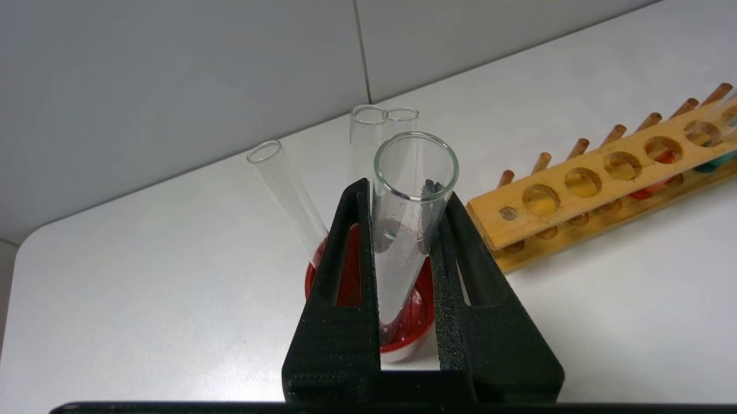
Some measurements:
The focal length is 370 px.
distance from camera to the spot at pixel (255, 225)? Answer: 36.0 centimeters
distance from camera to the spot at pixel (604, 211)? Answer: 30.3 centimeters
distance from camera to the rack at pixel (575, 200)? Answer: 23.0 centimeters
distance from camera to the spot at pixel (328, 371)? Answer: 6.8 centimeters
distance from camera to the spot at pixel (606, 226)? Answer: 29.7 centimeters
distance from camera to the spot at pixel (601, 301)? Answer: 28.2 centimeters
